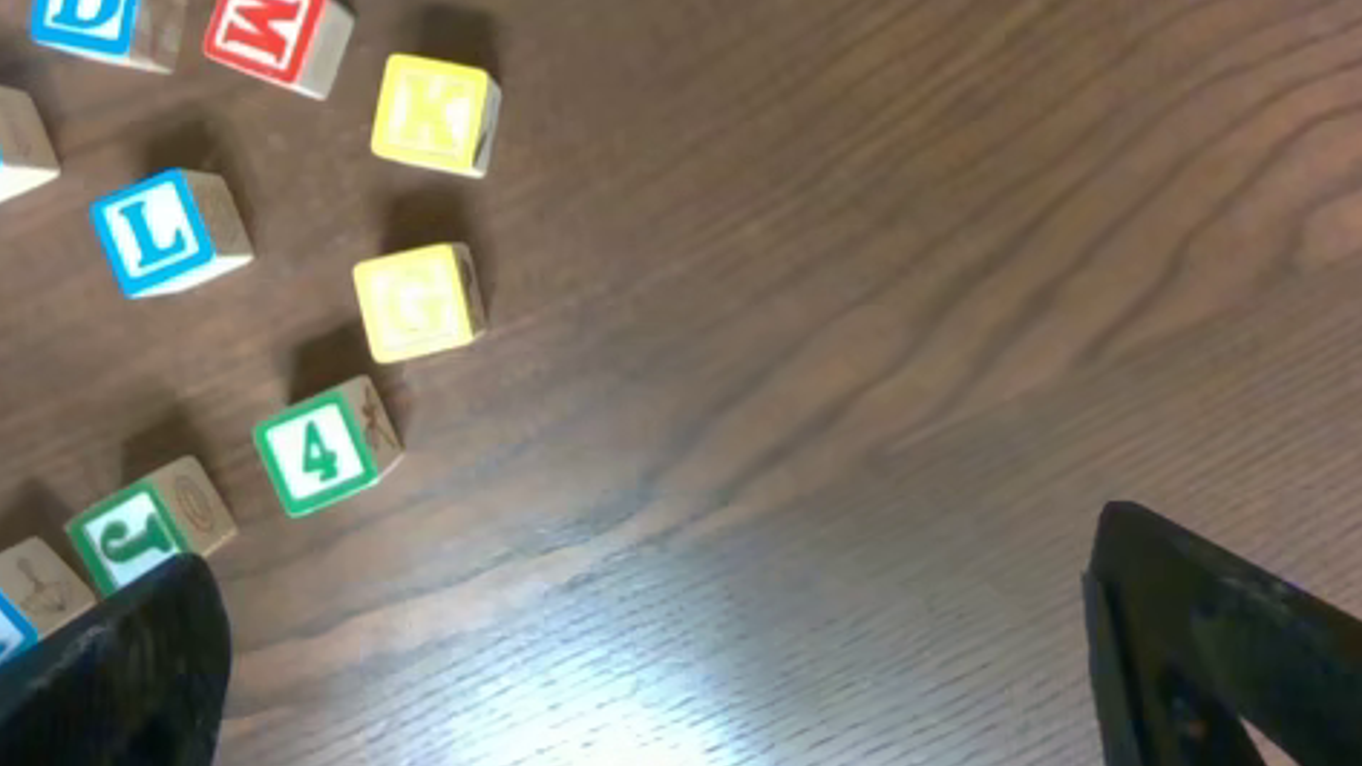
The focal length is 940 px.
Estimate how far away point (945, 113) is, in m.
0.306
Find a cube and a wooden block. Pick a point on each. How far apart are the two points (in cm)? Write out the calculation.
Cube: pixel (280, 27), depth ≈ 27.4 cm
Wooden block: pixel (416, 286), depth ≈ 27.6 cm
Difference across the image ≈ 8.6 cm
Depth difference = 27.6 − 27.4 = 0.2 cm
Total distance = √(difference across the image² + depth difference²) = √(8.6² + 0.2²) = 8.6 cm
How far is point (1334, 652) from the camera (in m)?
0.065
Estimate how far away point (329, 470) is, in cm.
27.8
